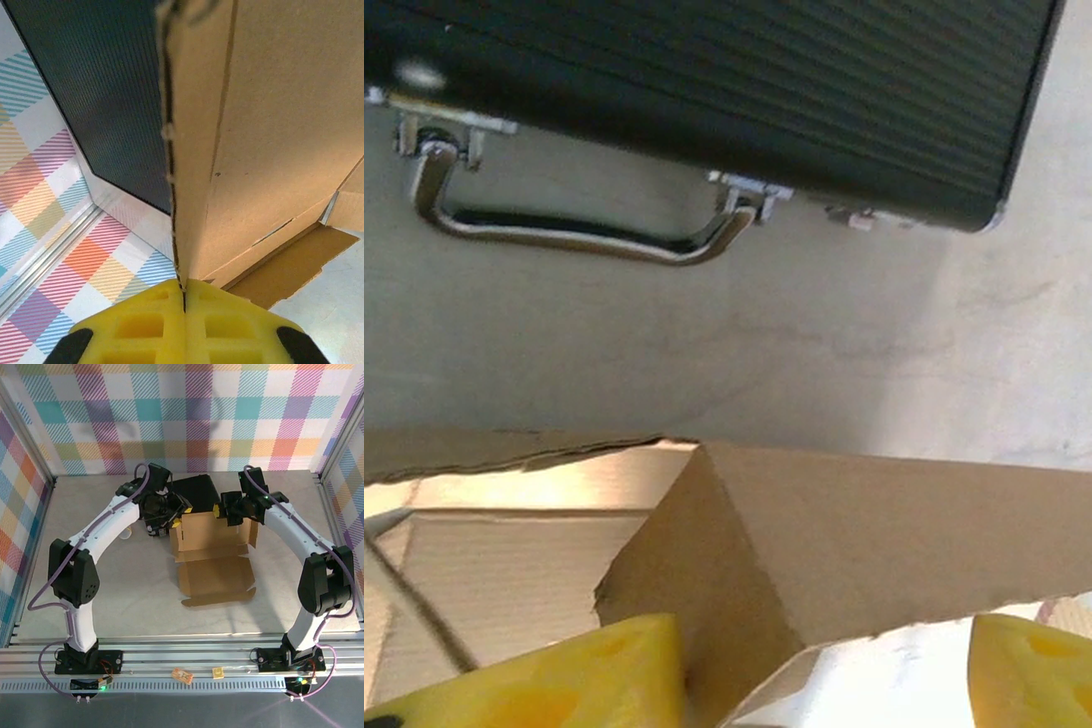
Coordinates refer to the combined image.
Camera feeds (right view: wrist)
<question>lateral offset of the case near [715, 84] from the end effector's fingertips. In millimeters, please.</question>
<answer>left: 28</answer>
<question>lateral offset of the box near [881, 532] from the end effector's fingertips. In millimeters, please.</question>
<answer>right: 11</answer>
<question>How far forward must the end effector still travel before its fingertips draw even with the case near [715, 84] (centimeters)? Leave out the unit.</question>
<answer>11.9</answer>
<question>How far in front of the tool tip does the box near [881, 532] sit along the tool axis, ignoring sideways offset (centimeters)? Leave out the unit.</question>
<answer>3.2</answer>
